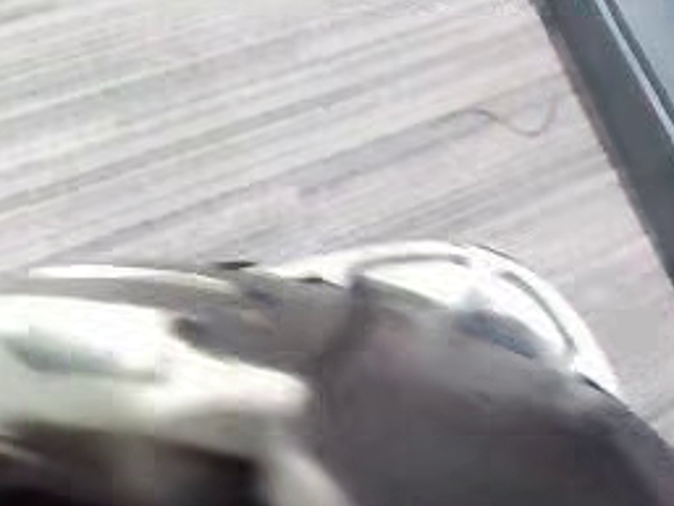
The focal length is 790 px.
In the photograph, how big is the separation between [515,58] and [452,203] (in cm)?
14.4

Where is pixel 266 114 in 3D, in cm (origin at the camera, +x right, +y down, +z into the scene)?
(-5.6, -11.5, 67.3)

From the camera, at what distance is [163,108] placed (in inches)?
26.54

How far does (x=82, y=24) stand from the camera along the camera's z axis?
0.693 m

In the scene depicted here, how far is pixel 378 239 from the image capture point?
0.650 m

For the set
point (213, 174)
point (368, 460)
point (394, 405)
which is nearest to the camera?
point (368, 460)

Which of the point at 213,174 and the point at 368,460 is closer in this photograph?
the point at 368,460

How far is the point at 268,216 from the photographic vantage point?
2.149 ft

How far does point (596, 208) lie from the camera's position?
643 mm

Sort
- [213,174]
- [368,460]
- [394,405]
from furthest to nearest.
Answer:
[213,174]
[394,405]
[368,460]

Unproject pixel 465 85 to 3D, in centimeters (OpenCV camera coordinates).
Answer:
(11.0, -14.5, 67.4)

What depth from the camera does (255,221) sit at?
65.4cm

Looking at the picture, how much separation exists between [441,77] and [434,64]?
0.56 inches

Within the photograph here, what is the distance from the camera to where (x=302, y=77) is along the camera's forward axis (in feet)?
2.227

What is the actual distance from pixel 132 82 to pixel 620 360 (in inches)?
17.68

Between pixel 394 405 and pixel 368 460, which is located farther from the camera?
pixel 394 405

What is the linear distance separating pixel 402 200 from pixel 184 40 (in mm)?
223

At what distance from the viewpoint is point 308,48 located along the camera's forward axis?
0.684 m

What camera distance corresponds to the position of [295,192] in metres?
0.659

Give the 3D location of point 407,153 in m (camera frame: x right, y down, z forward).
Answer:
(0.059, -0.083, 0.664)

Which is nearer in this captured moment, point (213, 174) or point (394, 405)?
point (394, 405)

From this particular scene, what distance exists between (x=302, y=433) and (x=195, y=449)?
0.023 m
